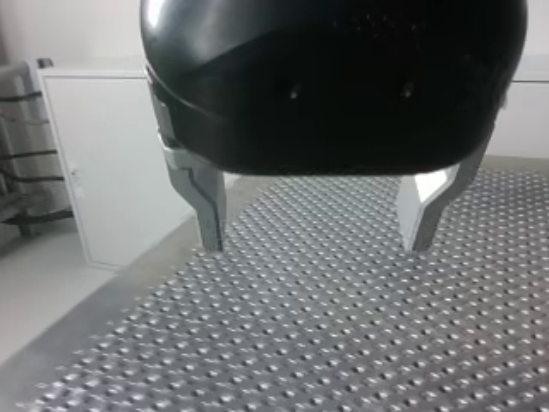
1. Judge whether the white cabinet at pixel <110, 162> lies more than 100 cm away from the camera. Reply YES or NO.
YES.
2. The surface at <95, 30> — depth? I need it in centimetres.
188.4 cm.
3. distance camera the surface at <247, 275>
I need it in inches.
20.0 in.
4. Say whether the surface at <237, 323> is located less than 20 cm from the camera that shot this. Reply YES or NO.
NO.
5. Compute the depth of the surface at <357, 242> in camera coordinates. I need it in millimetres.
558 mm.
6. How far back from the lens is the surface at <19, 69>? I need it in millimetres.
1982 mm.
